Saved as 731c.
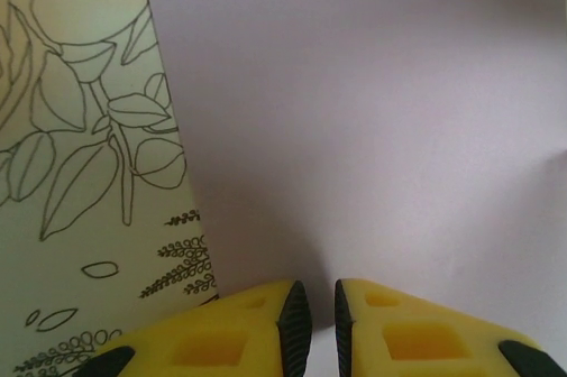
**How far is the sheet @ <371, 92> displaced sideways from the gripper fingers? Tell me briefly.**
Roughly 12 mm to the right for the sheet @ <371, 92>.

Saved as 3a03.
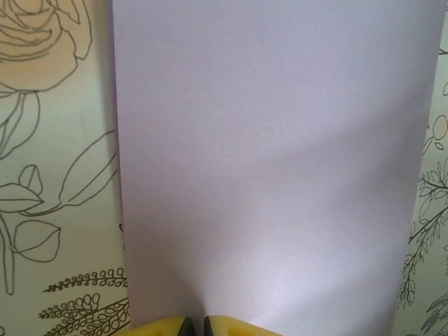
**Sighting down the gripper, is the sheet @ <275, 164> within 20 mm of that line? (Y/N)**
N

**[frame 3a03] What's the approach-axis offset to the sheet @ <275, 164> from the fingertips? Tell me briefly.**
Close to 21 mm.

